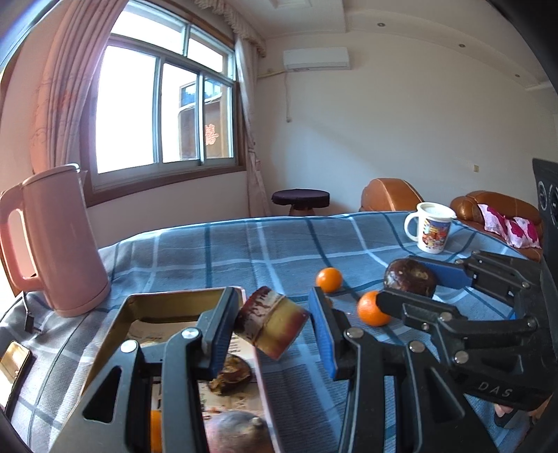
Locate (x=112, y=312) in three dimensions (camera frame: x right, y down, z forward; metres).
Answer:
(-0.237, 0.109, 0.234)

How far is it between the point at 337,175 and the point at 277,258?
88.03 inches

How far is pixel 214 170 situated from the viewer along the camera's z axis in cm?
178.1

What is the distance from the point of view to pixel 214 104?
1796mm

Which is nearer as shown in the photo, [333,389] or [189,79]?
[333,389]

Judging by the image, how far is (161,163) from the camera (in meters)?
1.256

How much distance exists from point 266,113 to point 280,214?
4.221 ft

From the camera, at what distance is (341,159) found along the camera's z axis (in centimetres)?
225.8

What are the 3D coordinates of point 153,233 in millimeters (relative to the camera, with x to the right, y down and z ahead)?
(-245, -10, 389)

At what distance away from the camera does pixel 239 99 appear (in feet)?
6.524

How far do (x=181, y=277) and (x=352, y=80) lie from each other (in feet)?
8.731

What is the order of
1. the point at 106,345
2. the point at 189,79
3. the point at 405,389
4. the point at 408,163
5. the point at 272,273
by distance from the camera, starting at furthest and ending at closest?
1. the point at 408,163
2. the point at 189,79
3. the point at 272,273
4. the point at 106,345
5. the point at 405,389

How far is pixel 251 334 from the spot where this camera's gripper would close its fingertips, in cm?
3.7

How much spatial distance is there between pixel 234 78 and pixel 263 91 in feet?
1.504

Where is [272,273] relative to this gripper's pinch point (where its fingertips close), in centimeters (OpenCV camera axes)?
(-0.1, 2.1, 20.4)

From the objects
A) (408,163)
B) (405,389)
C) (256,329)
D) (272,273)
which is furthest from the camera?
(408,163)

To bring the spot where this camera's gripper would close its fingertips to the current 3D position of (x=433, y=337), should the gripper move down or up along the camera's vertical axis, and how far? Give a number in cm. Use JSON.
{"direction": "down", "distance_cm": 1.7}

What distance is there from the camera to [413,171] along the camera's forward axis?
201.0cm

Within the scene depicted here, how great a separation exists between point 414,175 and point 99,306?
2.764m

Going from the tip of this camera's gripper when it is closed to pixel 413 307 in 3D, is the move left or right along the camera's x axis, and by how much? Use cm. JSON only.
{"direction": "right", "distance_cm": 7.8}

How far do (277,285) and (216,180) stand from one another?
171.6cm

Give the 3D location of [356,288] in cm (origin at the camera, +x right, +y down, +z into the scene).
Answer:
(12.7, 7.6, 29.9)

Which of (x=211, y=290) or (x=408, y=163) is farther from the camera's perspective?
(x=408, y=163)

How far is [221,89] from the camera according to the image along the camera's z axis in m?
1.821

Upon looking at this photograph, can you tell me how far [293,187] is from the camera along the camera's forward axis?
2543 millimetres

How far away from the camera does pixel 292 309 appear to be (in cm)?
10.2

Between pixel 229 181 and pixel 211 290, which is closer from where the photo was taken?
pixel 211 290
